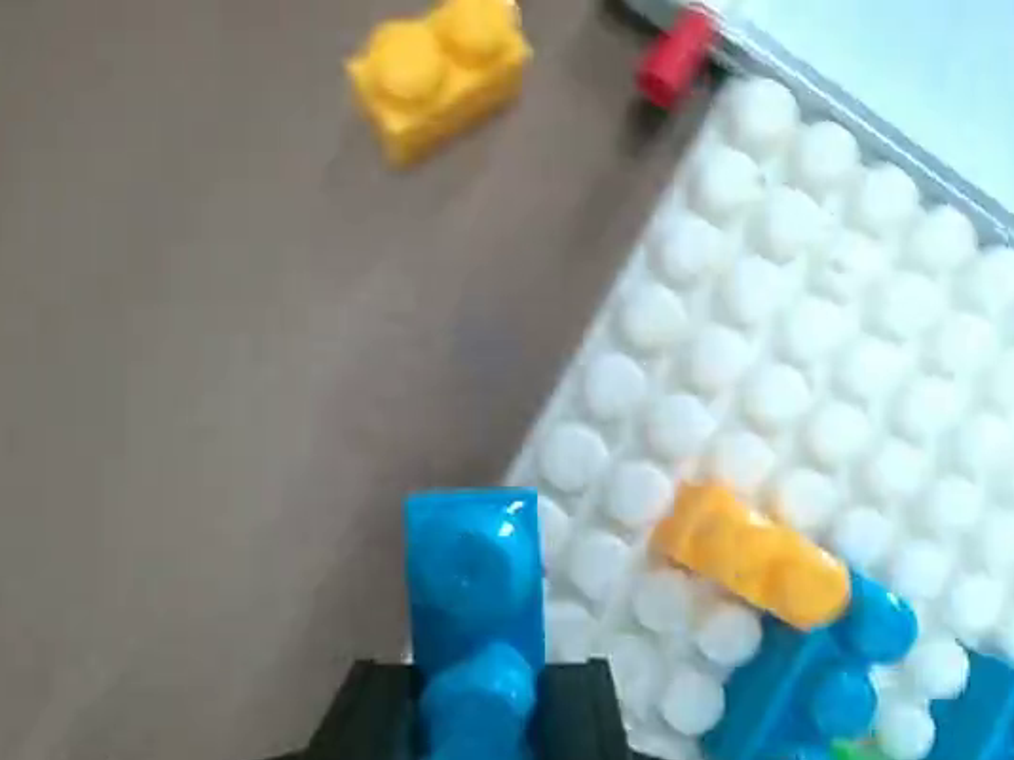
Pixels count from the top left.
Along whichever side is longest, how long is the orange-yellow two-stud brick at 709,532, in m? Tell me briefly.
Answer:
The longest measurement of the orange-yellow two-stud brick at 709,532 is around 0.072 metres.
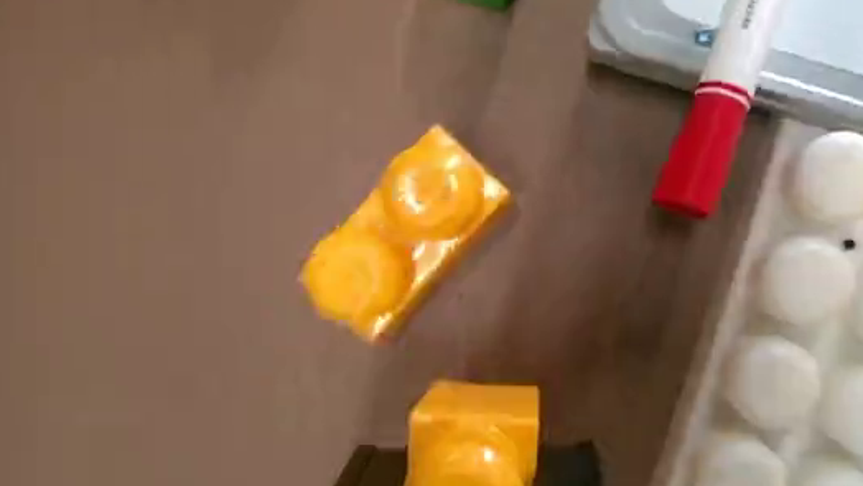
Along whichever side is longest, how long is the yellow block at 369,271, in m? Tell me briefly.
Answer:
The longest measurement of the yellow block at 369,271 is around 0.059 metres.
